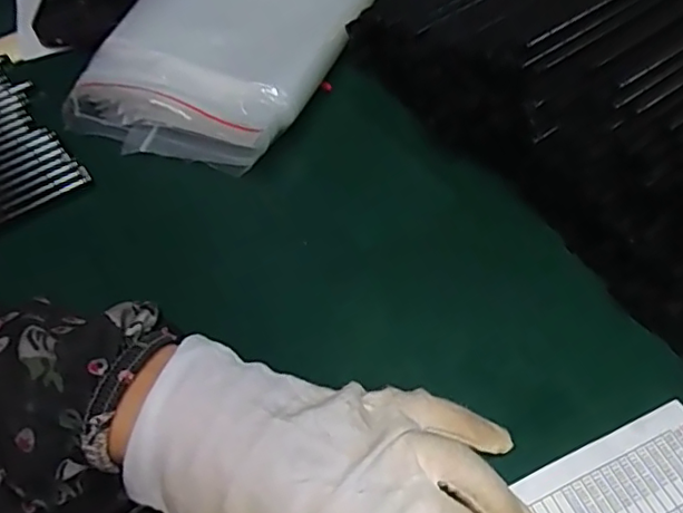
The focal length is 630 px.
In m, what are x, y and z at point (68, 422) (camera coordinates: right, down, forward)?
(-0.092, 0.057, 0.216)

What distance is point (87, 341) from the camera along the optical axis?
22.7 centimetres

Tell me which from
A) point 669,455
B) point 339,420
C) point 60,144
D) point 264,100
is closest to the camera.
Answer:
point 339,420

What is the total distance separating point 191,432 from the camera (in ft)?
0.71

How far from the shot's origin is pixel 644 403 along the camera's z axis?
0.27 m

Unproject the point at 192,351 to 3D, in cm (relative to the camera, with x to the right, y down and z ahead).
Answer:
(-5.6, 3.6, 23.9)

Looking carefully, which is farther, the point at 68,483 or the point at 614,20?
the point at 614,20

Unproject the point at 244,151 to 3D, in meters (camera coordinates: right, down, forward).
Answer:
(-0.054, -0.059, 0.360)

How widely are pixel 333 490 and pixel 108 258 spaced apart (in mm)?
211

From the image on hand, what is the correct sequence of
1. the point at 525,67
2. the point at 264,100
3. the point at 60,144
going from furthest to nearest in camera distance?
the point at 60,144, the point at 264,100, the point at 525,67

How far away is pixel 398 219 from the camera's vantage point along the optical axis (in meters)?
0.35

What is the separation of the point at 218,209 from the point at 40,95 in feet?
0.56

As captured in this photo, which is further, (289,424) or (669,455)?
(669,455)

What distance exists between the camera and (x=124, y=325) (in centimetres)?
24.2

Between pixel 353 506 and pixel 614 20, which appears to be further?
pixel 614 20

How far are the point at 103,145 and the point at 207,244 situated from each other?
9.3cm

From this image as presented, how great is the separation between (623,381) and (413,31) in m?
0.22

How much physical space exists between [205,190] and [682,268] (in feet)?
0.82

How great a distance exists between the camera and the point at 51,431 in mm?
215

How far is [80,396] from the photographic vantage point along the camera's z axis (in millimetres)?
219

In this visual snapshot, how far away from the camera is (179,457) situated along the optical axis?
214mm

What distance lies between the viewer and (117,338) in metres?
0.23

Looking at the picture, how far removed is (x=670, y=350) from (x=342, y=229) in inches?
7.08
